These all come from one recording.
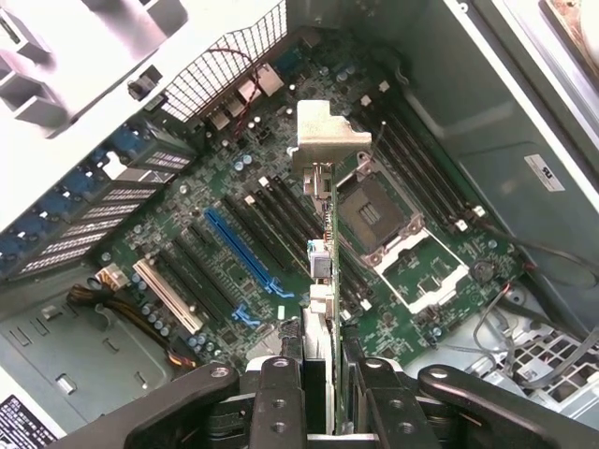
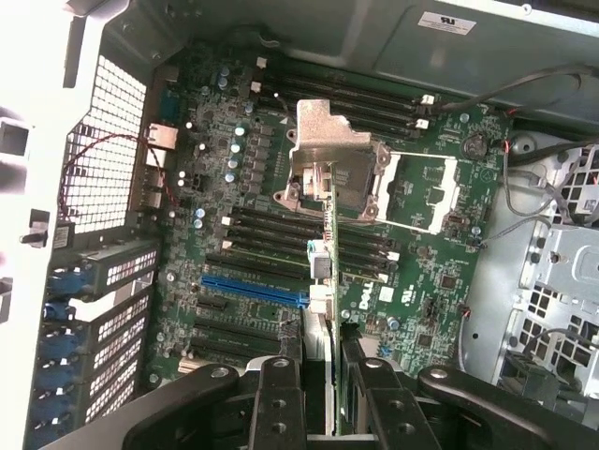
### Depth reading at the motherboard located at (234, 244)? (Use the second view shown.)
32.1 centimeters

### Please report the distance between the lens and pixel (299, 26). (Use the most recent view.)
26.6 centimeters

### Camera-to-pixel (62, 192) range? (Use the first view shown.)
23.4 centimeters

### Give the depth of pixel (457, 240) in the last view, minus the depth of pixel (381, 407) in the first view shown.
25.0 centimeters

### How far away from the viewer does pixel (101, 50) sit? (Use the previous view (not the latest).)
34.8 centimeters

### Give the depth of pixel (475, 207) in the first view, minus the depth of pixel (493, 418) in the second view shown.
25.1 centimeters

